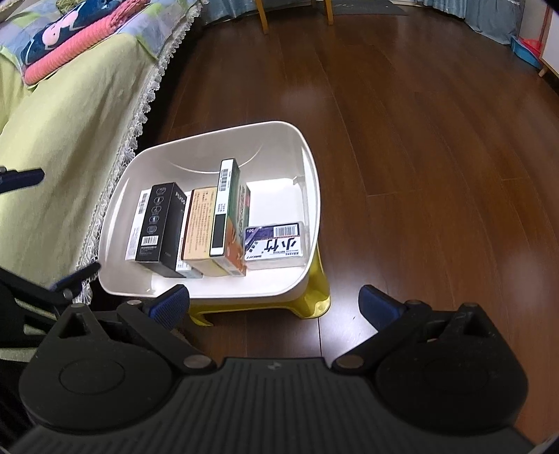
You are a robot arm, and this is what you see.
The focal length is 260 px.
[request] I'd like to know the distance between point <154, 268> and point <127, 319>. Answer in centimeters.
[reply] About 28.0cm
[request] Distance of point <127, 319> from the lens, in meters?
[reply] About 0.071m
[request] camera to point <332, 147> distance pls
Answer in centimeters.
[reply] About 63.3cm
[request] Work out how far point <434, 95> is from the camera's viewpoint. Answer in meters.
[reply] About 0.669m
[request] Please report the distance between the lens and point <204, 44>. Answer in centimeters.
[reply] About 114.7cm
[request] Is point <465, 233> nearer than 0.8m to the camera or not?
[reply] Yes
